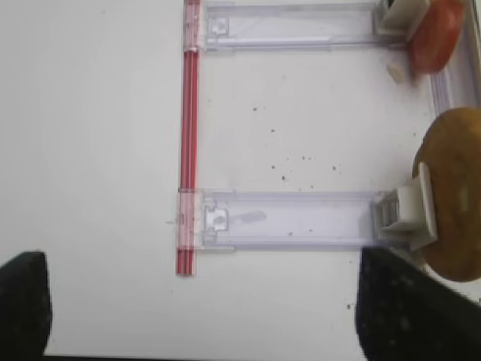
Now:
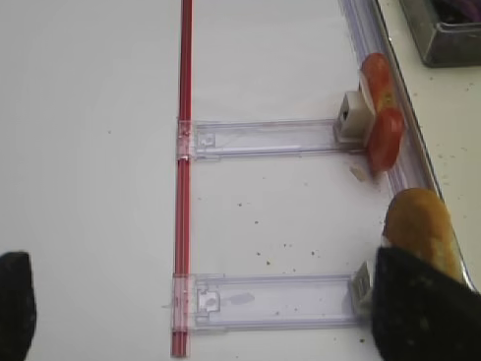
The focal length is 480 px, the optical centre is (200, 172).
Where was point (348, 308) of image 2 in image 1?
[368, 231]
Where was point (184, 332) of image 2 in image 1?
[190, 251]
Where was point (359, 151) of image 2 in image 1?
[400, 46]
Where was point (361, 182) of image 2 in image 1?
[398, 85]
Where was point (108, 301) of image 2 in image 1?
[108, 215]
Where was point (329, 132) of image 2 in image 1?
[366, 20]
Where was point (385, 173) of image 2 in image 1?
[427, 76]
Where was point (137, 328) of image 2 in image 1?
[139, 244]
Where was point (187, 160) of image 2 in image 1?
[195, 53]
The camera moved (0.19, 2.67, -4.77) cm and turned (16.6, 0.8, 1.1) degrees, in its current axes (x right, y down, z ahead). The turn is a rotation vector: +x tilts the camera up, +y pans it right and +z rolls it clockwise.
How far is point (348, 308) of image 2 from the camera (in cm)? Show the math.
In image 1: (368, 231)
Lens distortion: small
Without the rotation = (368, 231) rotated by (-16.6, -0.8, -1.1) degrees = (376, 377)
Disparity in y = 377 - 308 = 69 px
Pixels from centre = 377 - 172 = 205 px
Depth = (focal length * move down - pixels from centre * move ahead) / disparity = (480 * 2.67 - 205 * (-4.77)) / 69 = (1281.6 - (-977.85)) / 69 = 2259.45 / 69 = 32.7 cm
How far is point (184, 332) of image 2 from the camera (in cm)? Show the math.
In image 1: (190, 251)
Lens distortion: small
Without the rotation = (190, 251) rotated by (-16.6, -0.8, -1.1) degrees = (185, 406)
Disparity in y = 406 - 332 = 74 px
Pixels from centre = 406 - 172 = 234 px
Depth = (focal length * move down - pixels from centre * move ahead) / disparity = (480 * 2.67 - 234 * (-4.77)) / 74 = (1281.6 - (-1116.18)) / 74 = 2397.78 / 74 = 32.4 cm
